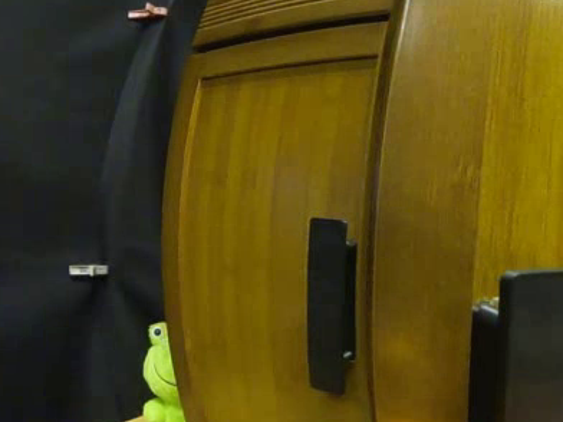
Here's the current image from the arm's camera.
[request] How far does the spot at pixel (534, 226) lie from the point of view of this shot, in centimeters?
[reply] It's roughly 13.5 centimeters from the lens.
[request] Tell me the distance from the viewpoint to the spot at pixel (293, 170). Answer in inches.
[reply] 15.3 inches or so.
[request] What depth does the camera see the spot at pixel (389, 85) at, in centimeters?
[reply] It's roughly 11.8 centimeters from the lens.
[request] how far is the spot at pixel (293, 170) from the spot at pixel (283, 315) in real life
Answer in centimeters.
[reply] It comes to 13.7 centimeters.
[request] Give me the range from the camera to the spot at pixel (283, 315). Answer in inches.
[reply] Somewhere near 15.6 inches.
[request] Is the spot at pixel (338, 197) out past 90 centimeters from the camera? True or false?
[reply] False
